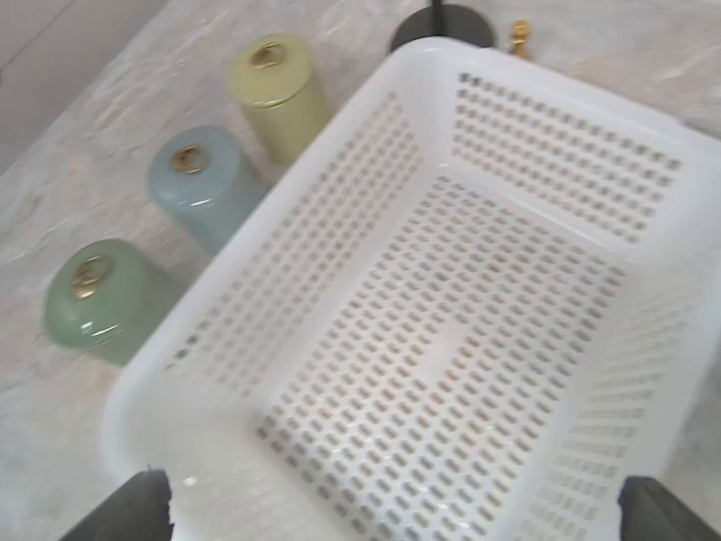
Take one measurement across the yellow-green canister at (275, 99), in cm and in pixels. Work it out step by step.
Actual size ≈ 7.2 cm
Edges: (246, 117), (317, 76)
Size in the image = √((317 - 246)² + (117 - 76)²) = 82 px
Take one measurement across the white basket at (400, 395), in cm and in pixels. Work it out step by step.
Actual size ≈ 27.5 cm
Edges: (217, 257), (664, 466)
Size in the image = √((664 - 217)² + (466 - 257)²) = 493 px
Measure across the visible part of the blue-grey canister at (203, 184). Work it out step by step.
Actual size ≈ 7.3 cm
Edges: (173, 217), (239, 146)
Size in the image = √((239 - 173)² + (217 - 146)²) = 97 px
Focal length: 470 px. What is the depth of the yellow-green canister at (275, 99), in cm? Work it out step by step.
Distance = focal length × actual size / size in the image = 470 × 7.2 / 82 = 41.3 cm
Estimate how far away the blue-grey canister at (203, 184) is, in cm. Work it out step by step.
Distance = focal length × actual size / size in the image = 470 × 7.3 / 97 = 35.4 cm
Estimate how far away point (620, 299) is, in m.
0.352
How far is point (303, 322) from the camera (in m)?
0.378
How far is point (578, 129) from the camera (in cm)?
33.4
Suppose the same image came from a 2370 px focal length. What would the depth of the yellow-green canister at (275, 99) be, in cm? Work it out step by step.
Distance = focal length × actual size / size in the image = 2370 × 7.2 / 82 = 208.1 cm
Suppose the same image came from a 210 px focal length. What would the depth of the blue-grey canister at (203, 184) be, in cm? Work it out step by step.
Distance = focal length × actual size / size in the image = 210 × 7.3 / 97 = 15.8 cm
